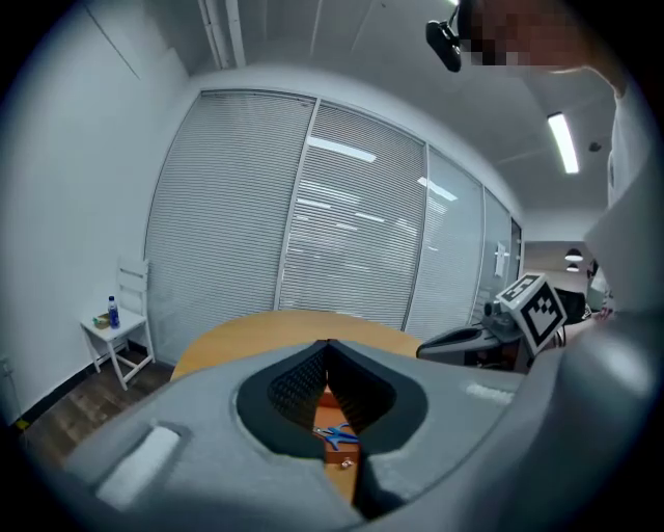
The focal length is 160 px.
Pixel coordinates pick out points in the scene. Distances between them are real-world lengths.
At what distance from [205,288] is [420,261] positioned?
170.4 centimetres

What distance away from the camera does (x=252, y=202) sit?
953 mm

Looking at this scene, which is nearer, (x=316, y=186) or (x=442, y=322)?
(x=316, y=186)

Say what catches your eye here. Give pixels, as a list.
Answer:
- scissors (338,434)

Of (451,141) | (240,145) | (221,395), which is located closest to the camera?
(221,395)

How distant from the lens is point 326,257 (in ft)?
3.586

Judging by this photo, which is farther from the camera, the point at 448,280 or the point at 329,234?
the point at 448,280

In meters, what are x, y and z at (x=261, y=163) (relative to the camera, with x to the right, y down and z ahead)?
(-0.486, -0.713, 0.942)

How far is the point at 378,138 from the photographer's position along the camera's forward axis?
1121 mm

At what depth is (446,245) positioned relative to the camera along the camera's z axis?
1362mm

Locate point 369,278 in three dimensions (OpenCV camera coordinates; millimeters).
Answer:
(300, 111, 1186)

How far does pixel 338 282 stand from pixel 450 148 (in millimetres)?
2072

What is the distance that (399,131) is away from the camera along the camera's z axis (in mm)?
1163

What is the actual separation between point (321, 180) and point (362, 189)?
12.71 inches

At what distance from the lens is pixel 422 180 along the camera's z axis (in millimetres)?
1247

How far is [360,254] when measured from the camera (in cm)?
115.1

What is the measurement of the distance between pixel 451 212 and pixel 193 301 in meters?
2.435

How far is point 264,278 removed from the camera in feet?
3.315
